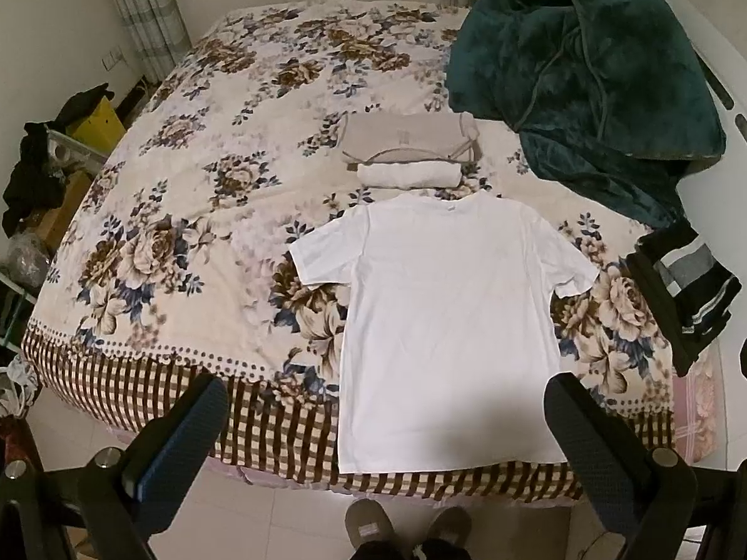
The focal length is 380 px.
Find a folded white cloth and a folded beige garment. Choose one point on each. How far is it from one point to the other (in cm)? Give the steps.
Folded white cloth: pixel (410, 176), depth: about 82.5 cm
Folded beige garment: pixel (407, 138), depth: about 81.6 cm
Offset across the image: about 8.5 cm
Depth offset = 82.5 - 81.6 = 0.9 cm
Distance = sqrt(offset across the image^2 + depth offset^2) = sqrt(8.5^2 + 0.9^2) = 8.5 cm
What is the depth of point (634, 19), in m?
0.738
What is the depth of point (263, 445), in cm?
56.6
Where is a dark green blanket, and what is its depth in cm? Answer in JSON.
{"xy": [582, 82], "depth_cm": 86.5}
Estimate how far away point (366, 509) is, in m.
0.844
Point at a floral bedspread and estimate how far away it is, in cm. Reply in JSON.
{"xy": [207, 226], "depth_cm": 79.0}
